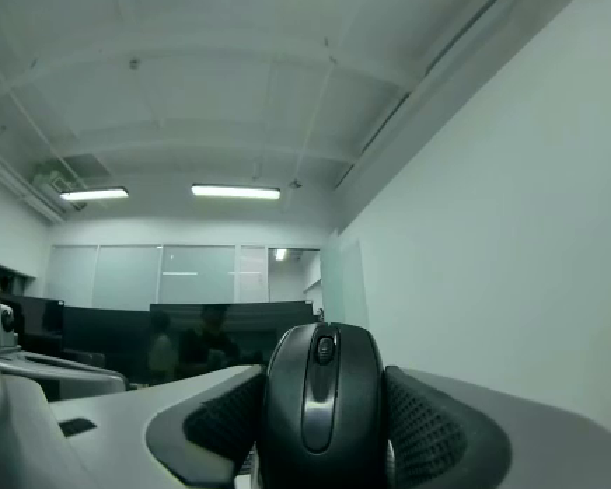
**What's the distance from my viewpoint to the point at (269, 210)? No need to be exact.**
414 cm

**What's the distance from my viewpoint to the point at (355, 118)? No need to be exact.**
303 cm

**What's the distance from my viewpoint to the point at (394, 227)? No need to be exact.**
234 cm

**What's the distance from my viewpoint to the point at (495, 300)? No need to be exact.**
111 cm

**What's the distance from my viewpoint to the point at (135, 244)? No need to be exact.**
325 cm

